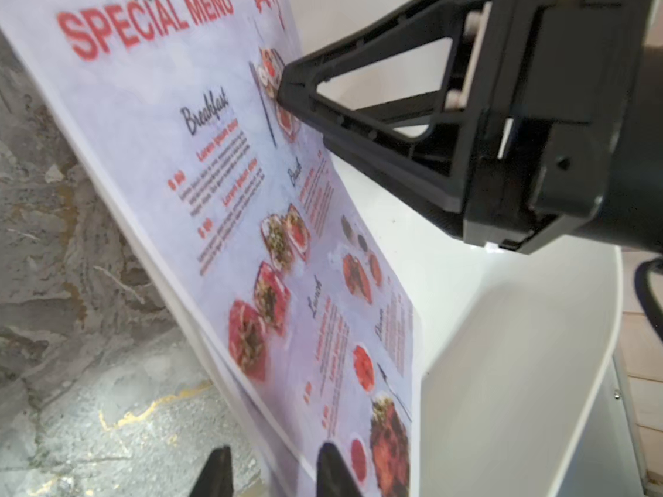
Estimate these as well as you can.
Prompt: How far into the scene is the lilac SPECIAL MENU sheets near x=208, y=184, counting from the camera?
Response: approximately 3.9 inches

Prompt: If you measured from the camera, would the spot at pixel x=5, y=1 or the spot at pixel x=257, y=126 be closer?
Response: the spot at pixel x=5, y=1

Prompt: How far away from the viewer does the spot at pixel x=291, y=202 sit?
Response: approximately 5.7 inches

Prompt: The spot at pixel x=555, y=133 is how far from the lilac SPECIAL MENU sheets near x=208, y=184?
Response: approximately 3.5 inches

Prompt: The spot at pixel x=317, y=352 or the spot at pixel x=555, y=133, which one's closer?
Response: the spot at pixel x=555, y=133

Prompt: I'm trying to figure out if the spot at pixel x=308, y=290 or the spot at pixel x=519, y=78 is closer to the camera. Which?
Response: the spot at pixel x=519, y=78

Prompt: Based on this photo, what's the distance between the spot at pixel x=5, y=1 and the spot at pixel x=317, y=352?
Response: approximately 4.5 inches

